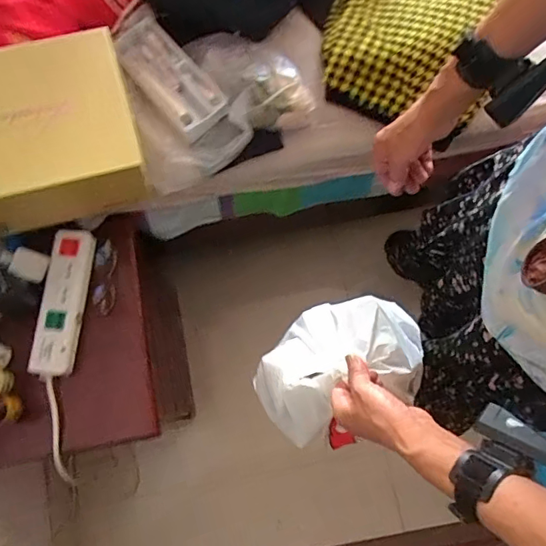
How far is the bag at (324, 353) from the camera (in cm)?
62.3
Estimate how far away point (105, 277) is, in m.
0.81
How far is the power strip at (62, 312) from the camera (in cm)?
79.3
